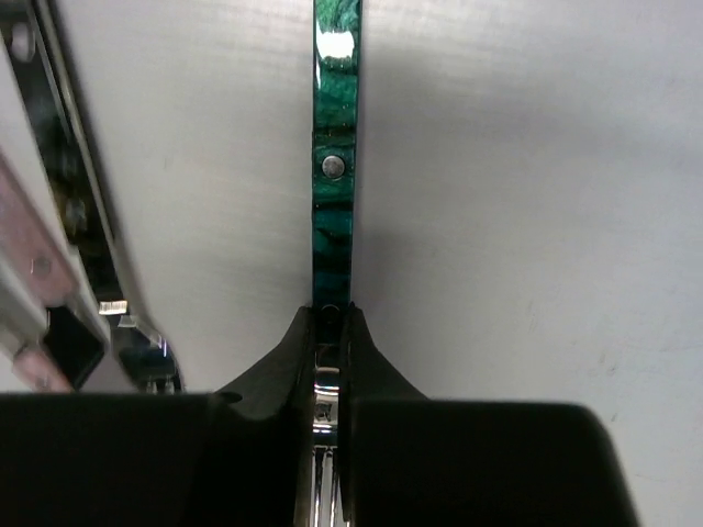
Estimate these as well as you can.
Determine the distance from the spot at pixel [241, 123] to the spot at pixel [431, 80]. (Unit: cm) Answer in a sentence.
The vector from the spot at pixel [241, 123] to the spot at pixel [431, 80] has a length of 5.6 cm.

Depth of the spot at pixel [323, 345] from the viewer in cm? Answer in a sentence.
Measured from the camera, the spot at pixel [323, 345] is 14.1 cm away.

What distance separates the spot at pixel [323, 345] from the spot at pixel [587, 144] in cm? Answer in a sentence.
The spot at pixel [323, 345] and the spot at pixel [587, 144] sit about 10.0 cm from each other.

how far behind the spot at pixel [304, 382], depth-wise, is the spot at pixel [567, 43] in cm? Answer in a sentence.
Taking the spot at pixel [304, 382] as the reference, the spot at pixel [567, 43] is farther away by 2.4 cm.

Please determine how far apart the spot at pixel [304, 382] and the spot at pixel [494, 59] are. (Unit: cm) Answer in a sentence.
A string stretched from the spot at pixel [304, 382] to the spot at pixel [494, 59] would measure 9.7 cm.

